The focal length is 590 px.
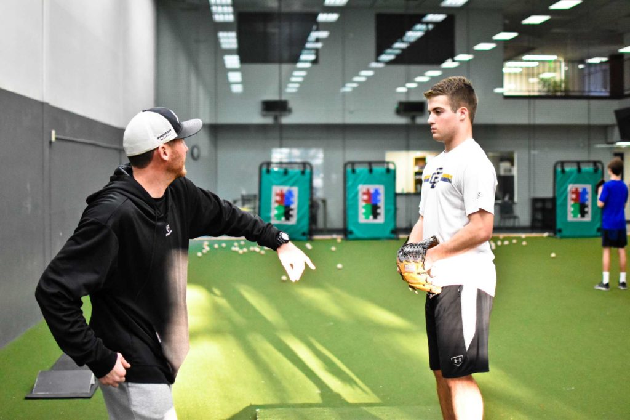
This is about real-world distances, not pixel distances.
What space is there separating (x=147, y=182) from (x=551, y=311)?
18.5 feet

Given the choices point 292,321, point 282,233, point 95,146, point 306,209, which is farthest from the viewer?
point 306,209

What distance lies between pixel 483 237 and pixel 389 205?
481 inches

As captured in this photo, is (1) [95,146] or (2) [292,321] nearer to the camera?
(2) [292,321]

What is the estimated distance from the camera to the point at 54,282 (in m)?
1.89

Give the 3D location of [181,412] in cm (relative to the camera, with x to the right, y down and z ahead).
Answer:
(-87, 131, 382)

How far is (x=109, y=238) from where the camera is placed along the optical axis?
6.54ft

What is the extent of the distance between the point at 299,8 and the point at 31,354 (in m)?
13.0

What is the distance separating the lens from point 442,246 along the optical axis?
2.65m

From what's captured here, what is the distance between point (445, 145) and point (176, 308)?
1483mm

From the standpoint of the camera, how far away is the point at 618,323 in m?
6.09

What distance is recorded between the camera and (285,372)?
4.59 metres

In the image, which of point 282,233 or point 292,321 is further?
point 292,321

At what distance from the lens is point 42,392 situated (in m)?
4.17

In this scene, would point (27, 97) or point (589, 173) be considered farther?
point (589, 173)

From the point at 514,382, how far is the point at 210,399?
219 centimetres

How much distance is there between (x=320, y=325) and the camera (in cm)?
608

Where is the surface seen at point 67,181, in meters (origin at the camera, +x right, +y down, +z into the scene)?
(-3.37, -0.39, 8.02)

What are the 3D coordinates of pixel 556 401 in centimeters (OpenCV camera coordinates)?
(162, 128, 395)

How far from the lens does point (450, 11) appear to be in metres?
16.6

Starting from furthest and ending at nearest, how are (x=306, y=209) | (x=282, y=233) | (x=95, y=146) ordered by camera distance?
(x=306, y=209) > (x=95, y=146) > (x=282, y=233)

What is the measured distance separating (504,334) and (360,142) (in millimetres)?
11050

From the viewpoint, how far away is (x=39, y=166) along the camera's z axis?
6750 mm
